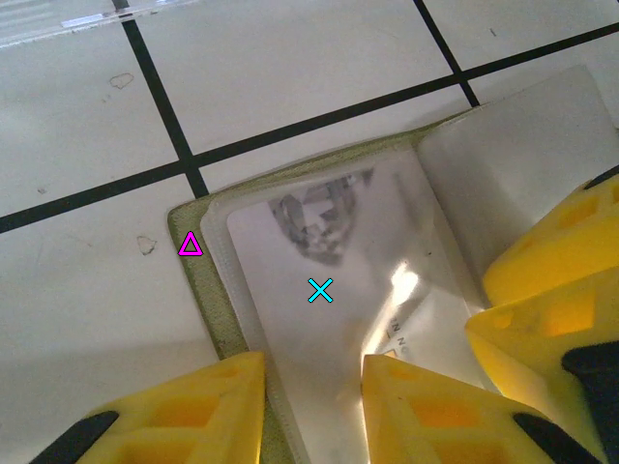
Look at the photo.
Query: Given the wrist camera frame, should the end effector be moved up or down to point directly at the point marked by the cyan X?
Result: up
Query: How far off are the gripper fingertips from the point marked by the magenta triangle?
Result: approx. 1.8 in
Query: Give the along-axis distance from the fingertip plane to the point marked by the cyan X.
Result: approx. 0.6 in
